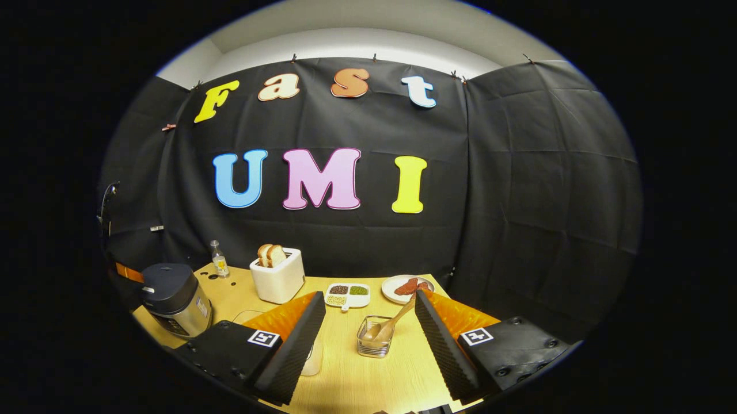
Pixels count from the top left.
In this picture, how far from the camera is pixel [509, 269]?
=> 26.0 inches.
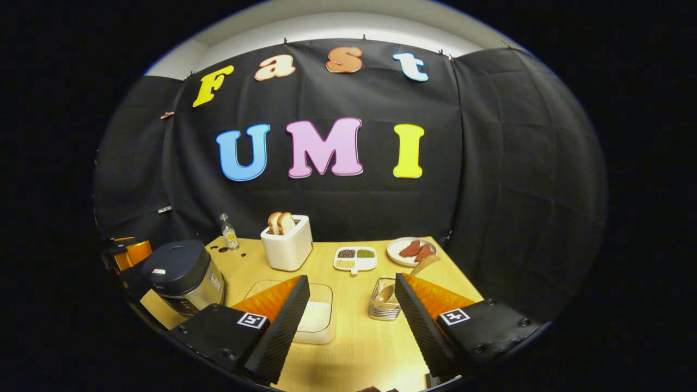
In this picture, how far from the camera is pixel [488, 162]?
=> 27.6 inches.
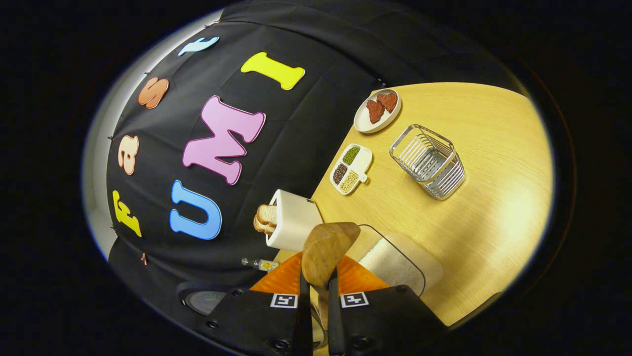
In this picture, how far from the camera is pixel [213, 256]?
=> 24.5 inches.
